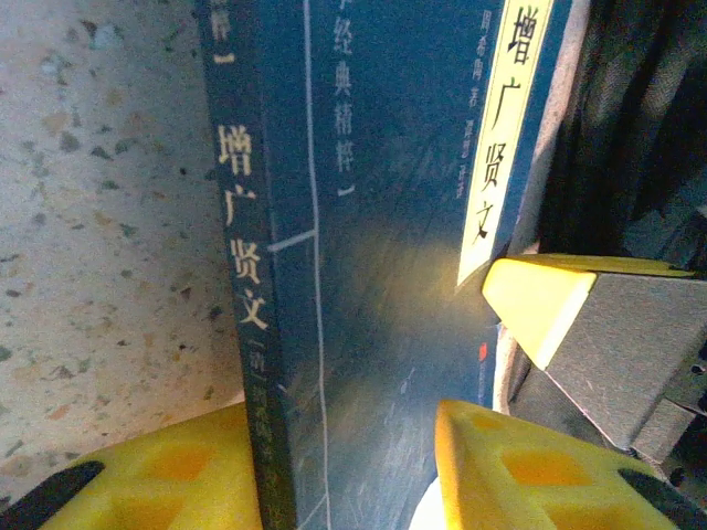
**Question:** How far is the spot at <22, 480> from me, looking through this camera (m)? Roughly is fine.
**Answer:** Roughly 0.07 m from the viewpoint.

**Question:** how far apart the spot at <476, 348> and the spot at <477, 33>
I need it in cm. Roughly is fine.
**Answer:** ~11 cm

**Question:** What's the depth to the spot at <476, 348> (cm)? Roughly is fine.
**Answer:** Around 17 cm.

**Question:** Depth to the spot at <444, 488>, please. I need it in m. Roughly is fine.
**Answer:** Maybe 0.09 m.

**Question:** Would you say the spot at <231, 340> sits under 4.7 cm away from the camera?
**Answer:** no

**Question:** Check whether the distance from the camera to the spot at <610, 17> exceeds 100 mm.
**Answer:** yes

